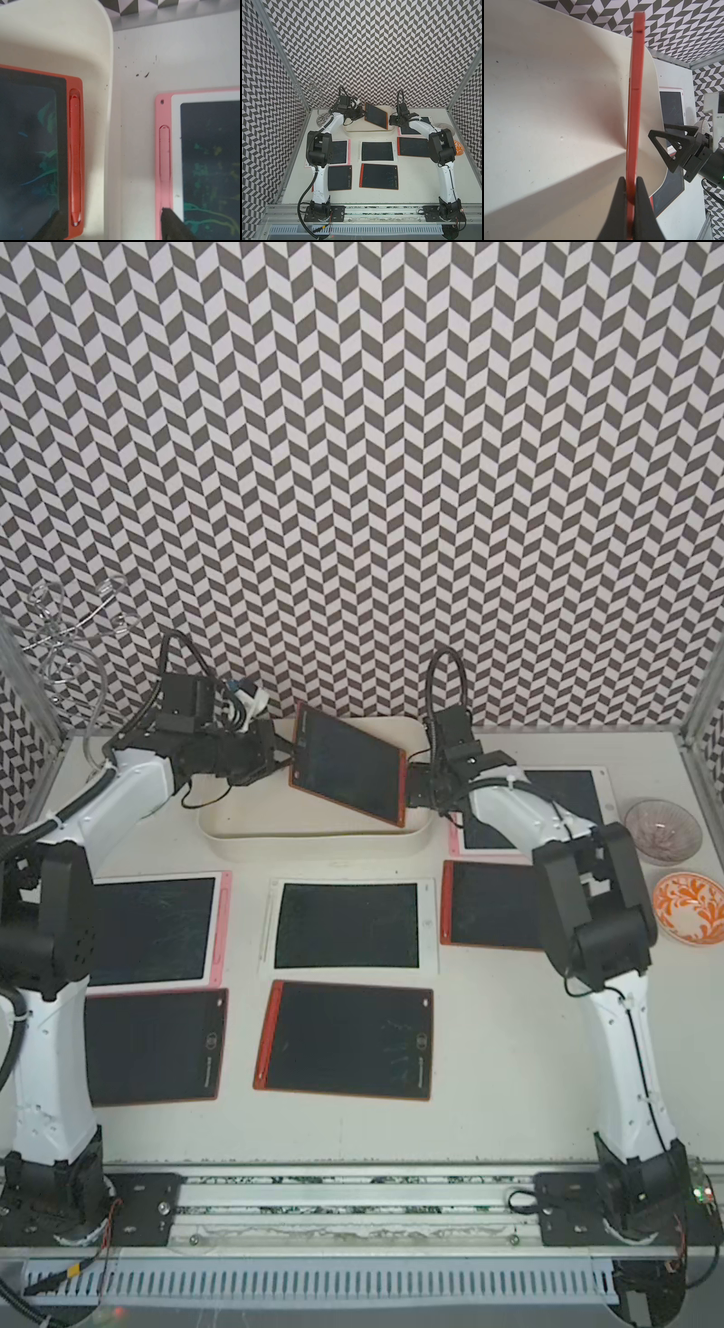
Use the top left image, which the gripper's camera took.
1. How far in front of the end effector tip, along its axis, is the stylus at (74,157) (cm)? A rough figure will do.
Something like 6cm.
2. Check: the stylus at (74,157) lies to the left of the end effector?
yes
